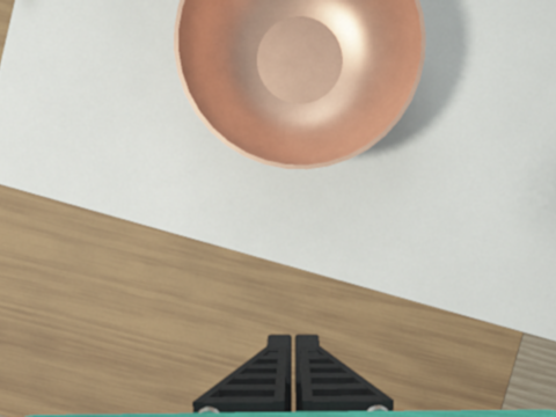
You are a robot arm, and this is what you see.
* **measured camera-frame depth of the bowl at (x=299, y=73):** 42.0 cm
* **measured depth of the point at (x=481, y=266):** 43.3 cm
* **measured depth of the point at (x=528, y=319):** 43.5 cm
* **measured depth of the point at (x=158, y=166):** 43.6 cm
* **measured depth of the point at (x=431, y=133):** 42.4 cm
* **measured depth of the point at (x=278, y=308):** 44.4 cm
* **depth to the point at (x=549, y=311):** 43.4 cm
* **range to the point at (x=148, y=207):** 43.9 cm
